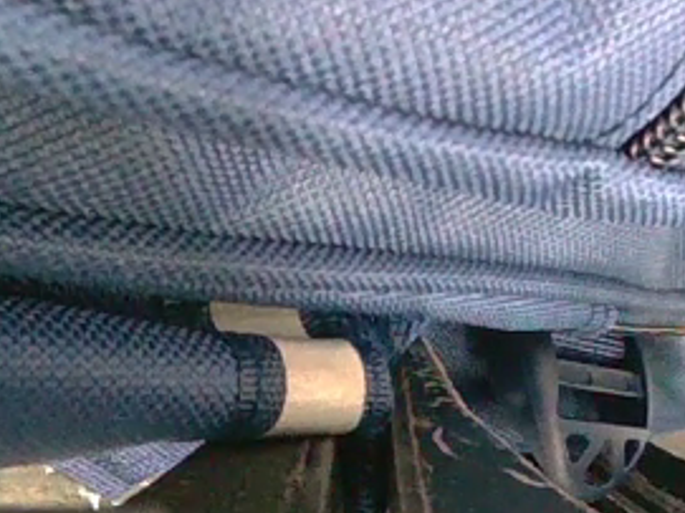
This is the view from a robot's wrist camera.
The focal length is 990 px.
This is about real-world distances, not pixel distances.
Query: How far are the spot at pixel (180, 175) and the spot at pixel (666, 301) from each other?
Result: Around 9.2 cm.
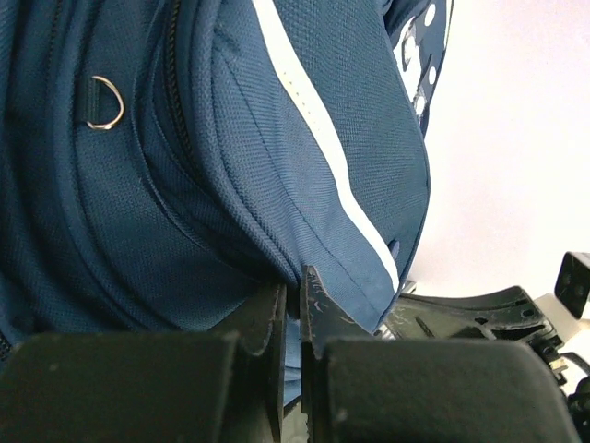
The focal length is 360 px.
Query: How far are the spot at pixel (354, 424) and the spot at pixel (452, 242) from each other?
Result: Around 75.9 cm.
